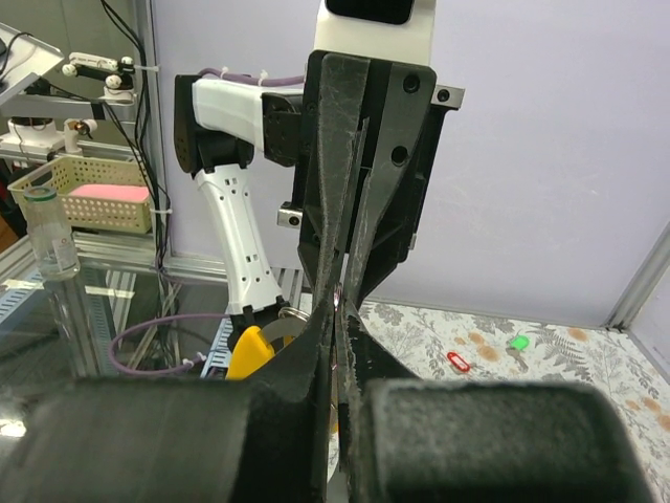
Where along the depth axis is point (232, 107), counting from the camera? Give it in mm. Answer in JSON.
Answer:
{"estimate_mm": 417}
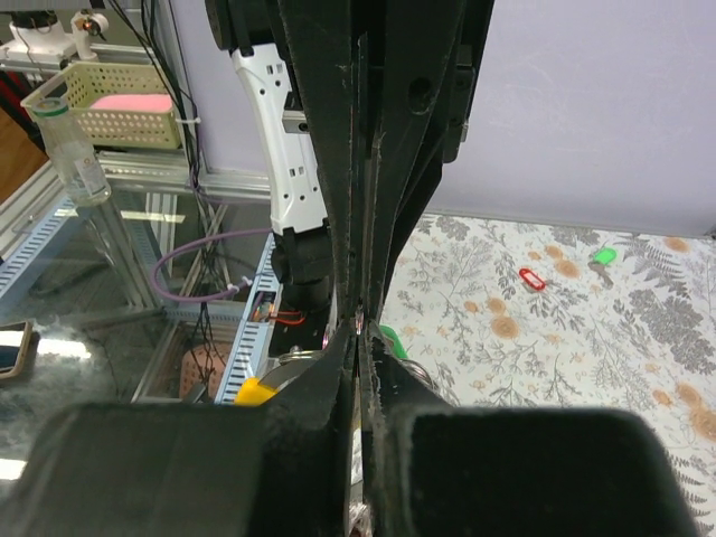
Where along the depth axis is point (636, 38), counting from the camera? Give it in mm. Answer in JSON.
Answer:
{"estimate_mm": 626}
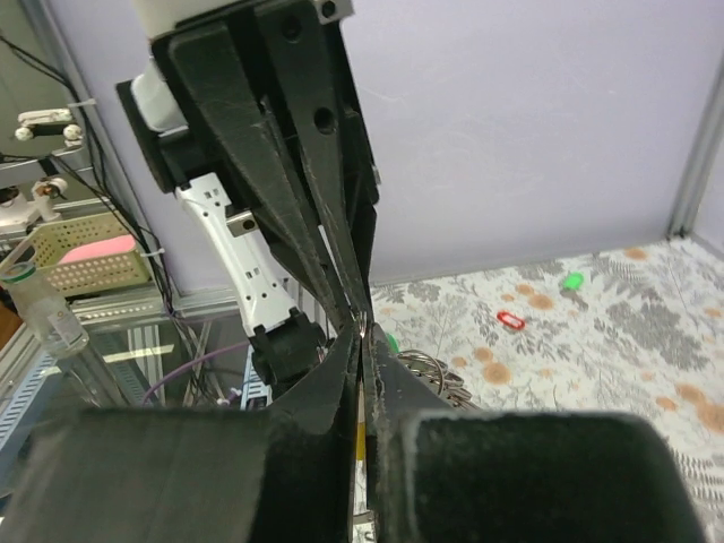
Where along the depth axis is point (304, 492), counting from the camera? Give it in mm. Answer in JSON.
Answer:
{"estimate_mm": 42}
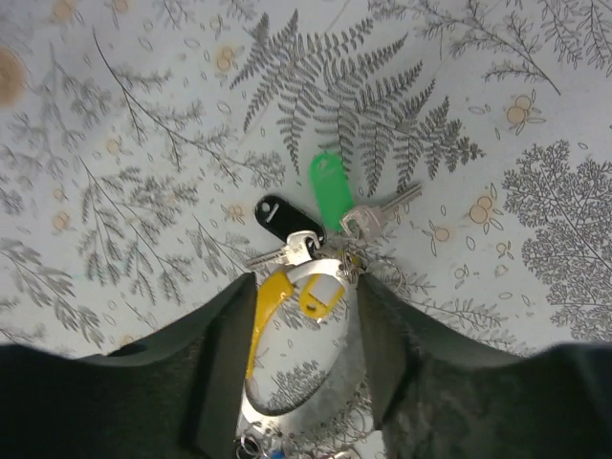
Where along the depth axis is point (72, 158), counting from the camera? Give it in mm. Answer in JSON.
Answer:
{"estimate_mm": 255}
